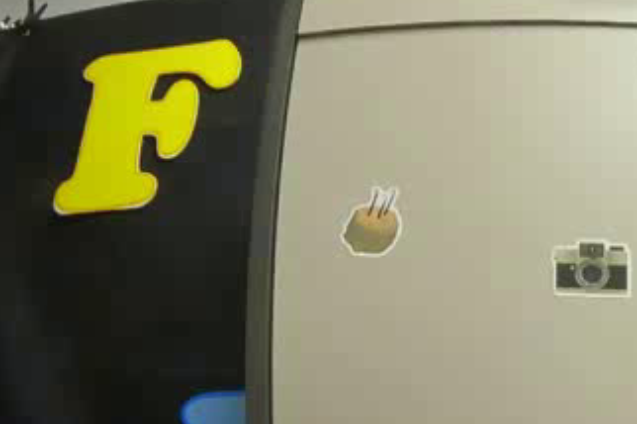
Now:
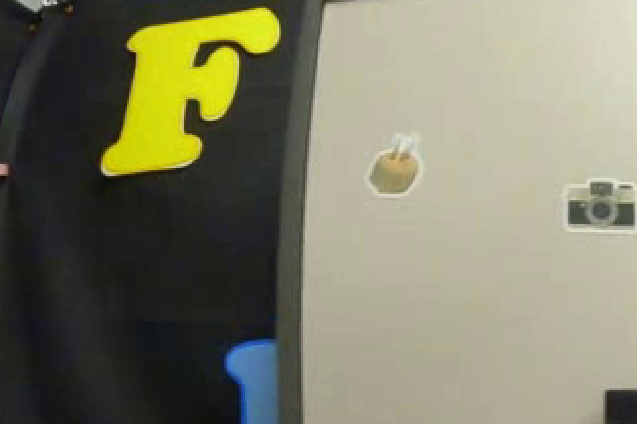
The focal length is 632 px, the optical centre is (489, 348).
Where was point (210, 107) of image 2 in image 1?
[167, 145]
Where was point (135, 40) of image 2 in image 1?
[92, 69]
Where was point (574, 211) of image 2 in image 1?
[563, 273]
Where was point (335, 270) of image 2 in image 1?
[309, 334]
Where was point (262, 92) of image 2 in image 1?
[221, 129]
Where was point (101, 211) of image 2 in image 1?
[53, 250]
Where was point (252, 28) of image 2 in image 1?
[213, 61]
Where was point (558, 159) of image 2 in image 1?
[546, 217]
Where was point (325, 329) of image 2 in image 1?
[298, 392]
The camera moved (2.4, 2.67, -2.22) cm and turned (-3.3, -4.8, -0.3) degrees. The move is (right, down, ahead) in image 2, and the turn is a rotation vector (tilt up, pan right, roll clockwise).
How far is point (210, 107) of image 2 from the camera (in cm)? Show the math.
In image 1: (167, 145)
Lens distortion: too large to triangulate
Estimated depth ≈ 82.4 cm
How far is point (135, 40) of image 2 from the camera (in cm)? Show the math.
In image 1: (92, 69)
Lens distortion: too large to triangulate
Estimated depth ≈ 82.6 cm
